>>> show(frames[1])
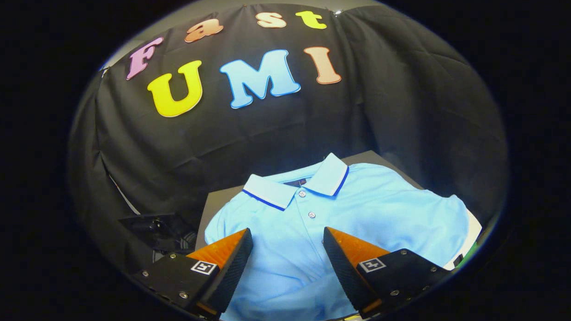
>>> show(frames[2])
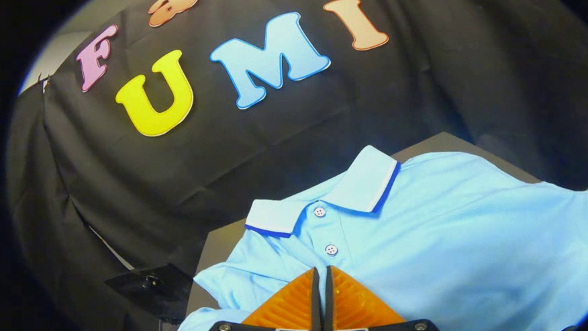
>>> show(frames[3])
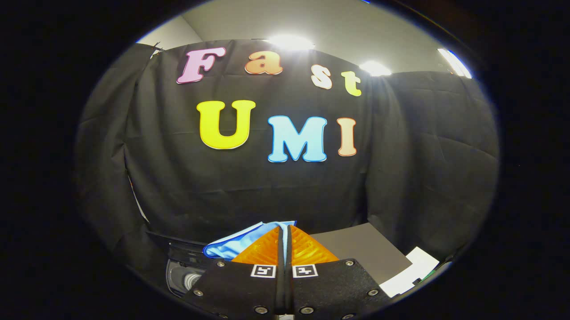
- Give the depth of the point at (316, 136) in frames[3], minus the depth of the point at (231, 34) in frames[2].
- 24.5 cm.
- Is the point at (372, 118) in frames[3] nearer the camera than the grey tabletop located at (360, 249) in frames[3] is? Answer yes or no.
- No.
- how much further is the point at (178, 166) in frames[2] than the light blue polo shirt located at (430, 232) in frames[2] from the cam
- 63.1 cm.
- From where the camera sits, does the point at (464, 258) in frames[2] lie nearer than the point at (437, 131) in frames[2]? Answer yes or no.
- Yes.
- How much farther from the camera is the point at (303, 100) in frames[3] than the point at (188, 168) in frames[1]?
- 14.0 cm.
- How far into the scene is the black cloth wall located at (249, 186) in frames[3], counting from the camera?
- 84.3 cm.
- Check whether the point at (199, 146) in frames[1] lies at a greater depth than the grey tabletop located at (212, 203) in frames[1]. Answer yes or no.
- Yes.
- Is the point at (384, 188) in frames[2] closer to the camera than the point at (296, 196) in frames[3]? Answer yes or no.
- Yes.
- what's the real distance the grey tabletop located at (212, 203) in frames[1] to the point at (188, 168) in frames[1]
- 58.3 cm.
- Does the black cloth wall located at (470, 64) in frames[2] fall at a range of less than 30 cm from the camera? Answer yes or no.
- No.
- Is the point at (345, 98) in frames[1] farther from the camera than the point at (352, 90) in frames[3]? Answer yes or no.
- No.
